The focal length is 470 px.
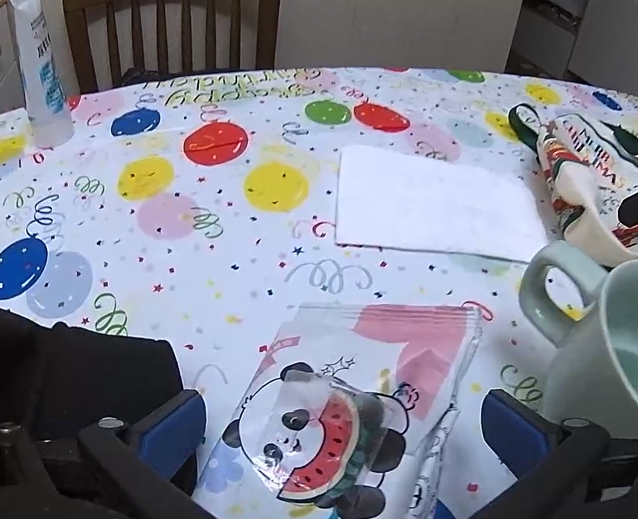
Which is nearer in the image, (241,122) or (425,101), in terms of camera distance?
(241,122)

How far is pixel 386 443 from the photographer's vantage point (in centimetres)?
13.9

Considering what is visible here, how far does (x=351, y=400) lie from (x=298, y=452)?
0.024m

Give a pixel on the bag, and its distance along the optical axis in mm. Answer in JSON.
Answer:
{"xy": [588, 179], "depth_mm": 240}

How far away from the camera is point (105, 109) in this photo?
346 mm

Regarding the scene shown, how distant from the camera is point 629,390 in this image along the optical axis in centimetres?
10.6

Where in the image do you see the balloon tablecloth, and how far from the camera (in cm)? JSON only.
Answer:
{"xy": [199, 242], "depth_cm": 24.4}

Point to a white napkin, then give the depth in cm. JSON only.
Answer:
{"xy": [431, 204], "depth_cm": 27.3}

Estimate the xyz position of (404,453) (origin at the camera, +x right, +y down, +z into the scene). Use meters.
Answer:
(0.026, 0.060, 0.135)

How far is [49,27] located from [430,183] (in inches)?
37.10

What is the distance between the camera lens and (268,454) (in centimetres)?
13.5

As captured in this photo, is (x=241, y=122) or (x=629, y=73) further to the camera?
(x=629, y=73)

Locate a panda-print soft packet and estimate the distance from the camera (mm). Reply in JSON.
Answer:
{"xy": [349, 405], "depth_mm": 144}

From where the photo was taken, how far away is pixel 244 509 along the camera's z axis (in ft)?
0.398

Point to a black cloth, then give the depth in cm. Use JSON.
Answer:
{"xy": [4, 361], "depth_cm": 11.2}

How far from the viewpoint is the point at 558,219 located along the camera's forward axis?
0.924 feet

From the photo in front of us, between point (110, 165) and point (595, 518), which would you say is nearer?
point (595, 518)

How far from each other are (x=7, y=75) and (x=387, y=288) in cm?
91.7

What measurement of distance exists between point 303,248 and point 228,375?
83mm

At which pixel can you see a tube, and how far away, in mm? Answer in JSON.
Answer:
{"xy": [42, 66], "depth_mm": 260}

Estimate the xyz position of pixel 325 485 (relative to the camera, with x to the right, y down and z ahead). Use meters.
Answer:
(0.001, 0.068, 0.130)

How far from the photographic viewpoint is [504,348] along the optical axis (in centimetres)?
20.6

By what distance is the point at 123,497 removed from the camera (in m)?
0.067
